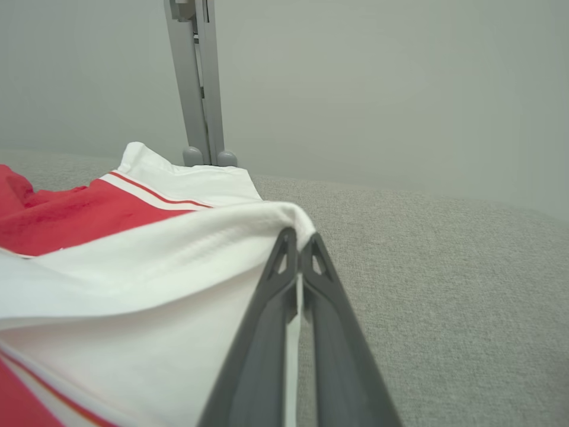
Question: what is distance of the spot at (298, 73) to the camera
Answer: About 502 mm.

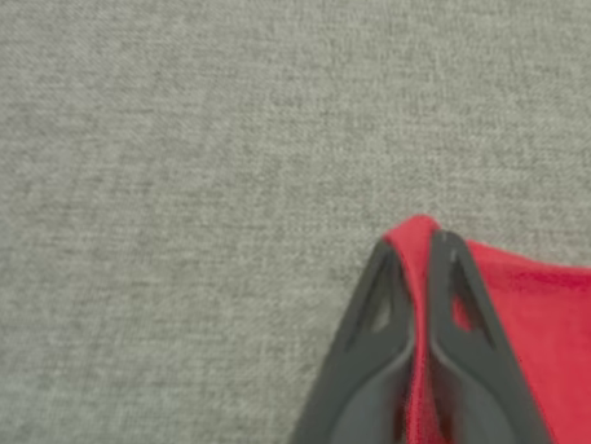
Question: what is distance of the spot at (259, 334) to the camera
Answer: About 100 mm.

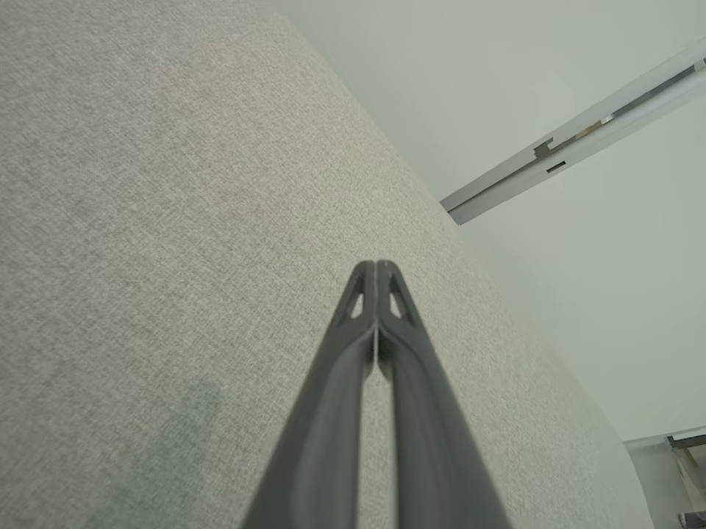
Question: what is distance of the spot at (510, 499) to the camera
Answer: About 259 mm.

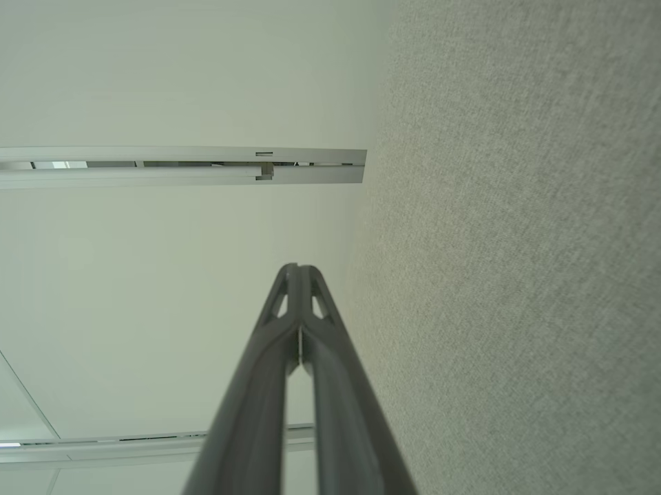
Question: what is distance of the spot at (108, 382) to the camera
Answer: About 625 mm.

